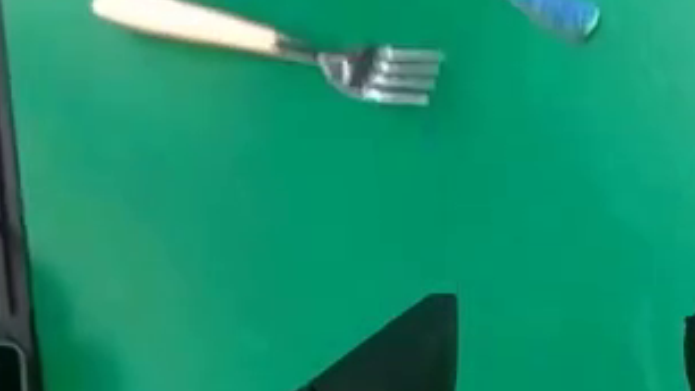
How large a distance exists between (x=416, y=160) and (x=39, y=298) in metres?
0.207

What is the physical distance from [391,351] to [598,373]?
0.647 feet

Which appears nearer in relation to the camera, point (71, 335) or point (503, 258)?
point (503, 258)

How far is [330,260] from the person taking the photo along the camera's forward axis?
1.065 ft

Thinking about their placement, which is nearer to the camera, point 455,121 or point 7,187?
point 455,121

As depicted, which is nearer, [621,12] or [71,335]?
[621,12]

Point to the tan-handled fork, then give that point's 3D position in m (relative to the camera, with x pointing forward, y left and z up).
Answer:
(257, 35), at (0.362, 0.039, 0.074)

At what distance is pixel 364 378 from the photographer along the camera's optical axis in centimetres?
7.9

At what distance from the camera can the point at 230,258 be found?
0.350 meters

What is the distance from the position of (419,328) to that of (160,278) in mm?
291

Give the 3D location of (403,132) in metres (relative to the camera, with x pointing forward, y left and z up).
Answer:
(0.322, -0.025, 0.027)

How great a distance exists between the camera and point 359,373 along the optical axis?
0.263 ft

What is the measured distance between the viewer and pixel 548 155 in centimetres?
28.7

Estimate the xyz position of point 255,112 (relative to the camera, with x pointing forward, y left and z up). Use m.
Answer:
(0.363, 0.040, 0.039)

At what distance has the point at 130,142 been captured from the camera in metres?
0.397

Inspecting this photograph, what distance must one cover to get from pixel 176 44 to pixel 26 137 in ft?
0.329

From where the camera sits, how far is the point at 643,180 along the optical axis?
26.5cm

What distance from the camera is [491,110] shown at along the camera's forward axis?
304 mm
